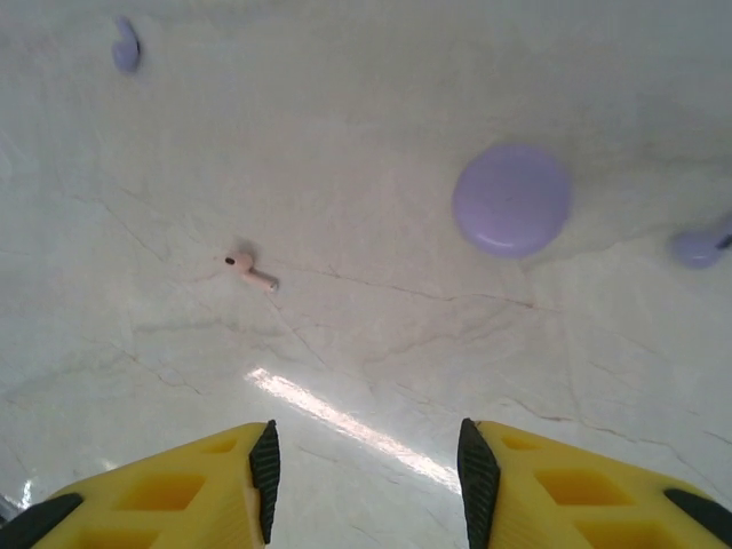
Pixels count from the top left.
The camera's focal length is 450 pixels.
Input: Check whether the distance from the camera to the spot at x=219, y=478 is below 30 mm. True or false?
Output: false
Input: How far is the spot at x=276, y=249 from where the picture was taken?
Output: about 248 mm
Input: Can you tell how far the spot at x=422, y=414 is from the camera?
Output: about 227 mm
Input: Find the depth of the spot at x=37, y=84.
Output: about 296 mm
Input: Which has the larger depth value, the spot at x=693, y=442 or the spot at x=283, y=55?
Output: the spot at x=283, y=55
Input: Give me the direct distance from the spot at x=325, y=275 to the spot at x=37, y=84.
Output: about 241 mm
